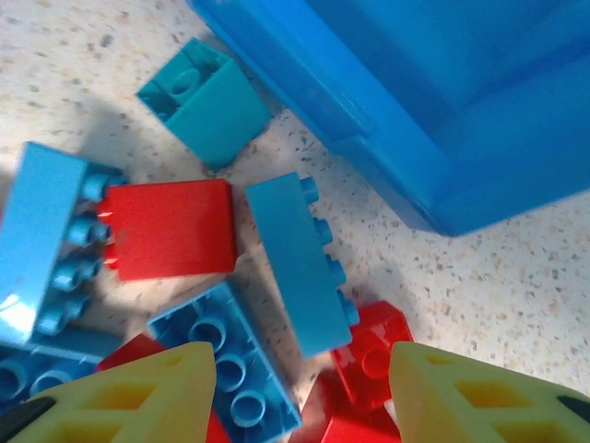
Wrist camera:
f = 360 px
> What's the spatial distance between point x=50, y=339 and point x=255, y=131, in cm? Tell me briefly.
Measured point to point, point x=50, y=339 and point x=255, y=131 are 10.7 centimetres apart.
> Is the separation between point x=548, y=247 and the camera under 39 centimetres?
yes
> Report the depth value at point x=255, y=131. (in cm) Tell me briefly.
The z-distance from the camera to point x=255, y=131 is 13.9 centimetres.
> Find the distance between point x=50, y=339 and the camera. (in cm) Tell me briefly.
The range from the camera to point x=50, y=339 is 12.8 centimetres.
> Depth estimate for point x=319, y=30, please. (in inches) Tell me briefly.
Point x=319, y=30 sits 3.7 inches from the camera.
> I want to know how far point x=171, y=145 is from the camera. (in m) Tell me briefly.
Point x=171, y=145 has a depth from the camera of 0.147 metres.
